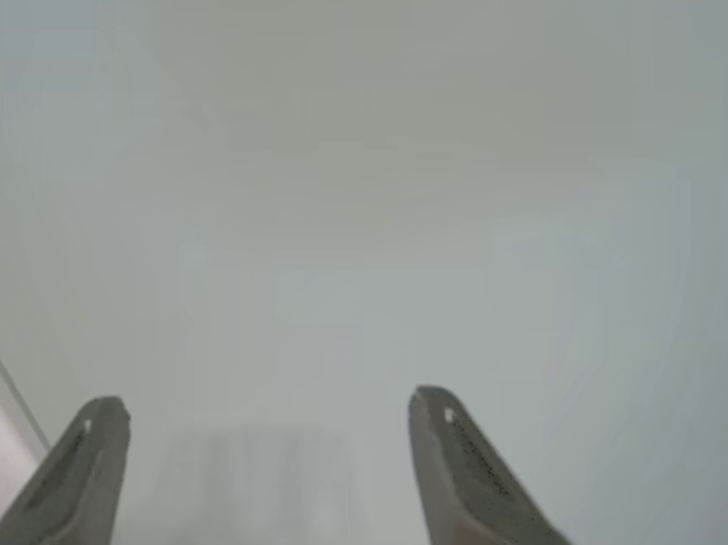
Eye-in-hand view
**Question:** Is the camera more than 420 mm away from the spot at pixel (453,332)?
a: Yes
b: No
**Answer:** b: No

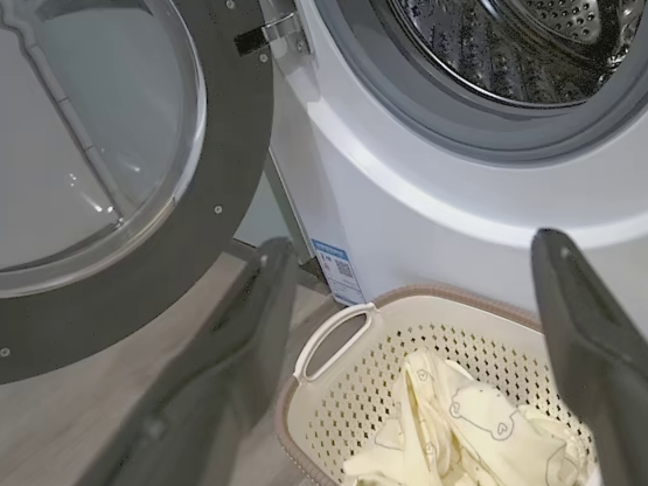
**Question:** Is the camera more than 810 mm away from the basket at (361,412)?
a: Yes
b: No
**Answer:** b: No

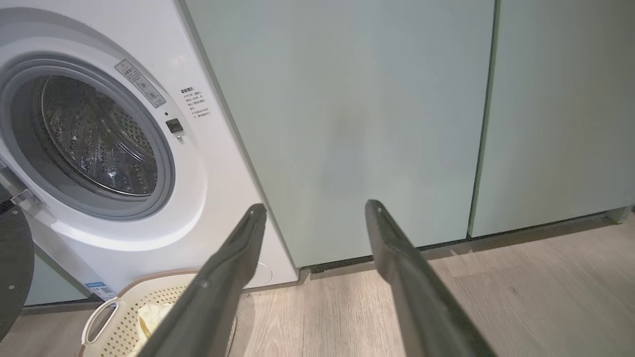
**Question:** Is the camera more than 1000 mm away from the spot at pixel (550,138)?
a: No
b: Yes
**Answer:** a: No

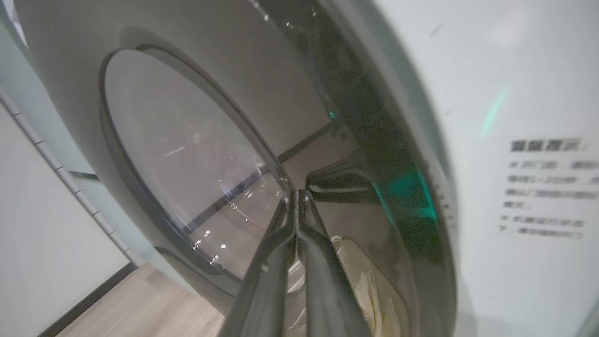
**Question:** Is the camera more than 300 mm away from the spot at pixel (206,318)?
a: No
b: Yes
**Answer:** b: Yes

